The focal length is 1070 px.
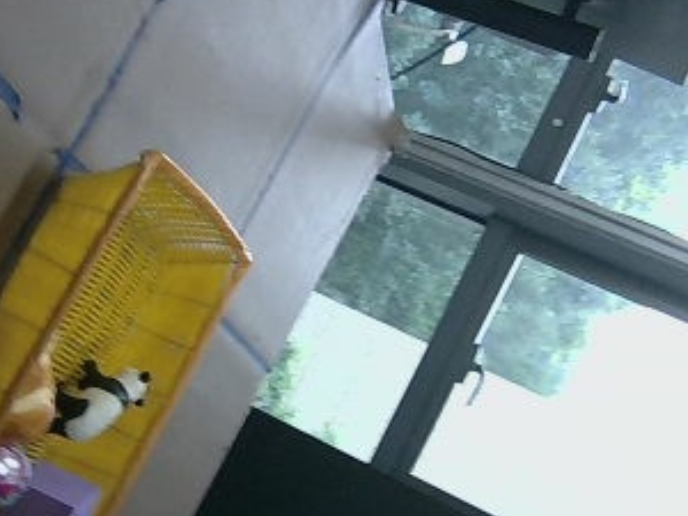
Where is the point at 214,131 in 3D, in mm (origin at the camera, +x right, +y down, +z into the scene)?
(-108, -105, 892)

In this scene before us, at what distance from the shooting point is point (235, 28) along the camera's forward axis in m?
0.850

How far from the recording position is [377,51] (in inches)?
47.14

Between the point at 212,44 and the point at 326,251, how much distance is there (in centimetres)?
52.0

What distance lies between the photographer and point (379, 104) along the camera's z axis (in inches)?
50.53

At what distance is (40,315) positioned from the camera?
26.55 inches

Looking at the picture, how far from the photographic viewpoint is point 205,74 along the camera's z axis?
83.3cm

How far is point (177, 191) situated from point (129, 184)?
0.065 metres

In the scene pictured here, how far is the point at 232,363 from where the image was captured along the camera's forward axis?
114.4 centimetres

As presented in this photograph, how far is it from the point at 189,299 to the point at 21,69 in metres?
0.352

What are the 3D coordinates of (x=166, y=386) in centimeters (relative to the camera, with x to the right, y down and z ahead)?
(-15.3, 11.0, 90.6)

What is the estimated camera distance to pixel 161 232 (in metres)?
0.828

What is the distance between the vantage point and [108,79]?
0.705 metres

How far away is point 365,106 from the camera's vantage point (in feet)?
4.066

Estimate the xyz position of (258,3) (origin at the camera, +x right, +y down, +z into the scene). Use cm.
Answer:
(-7.0, -20.6, 87.1)
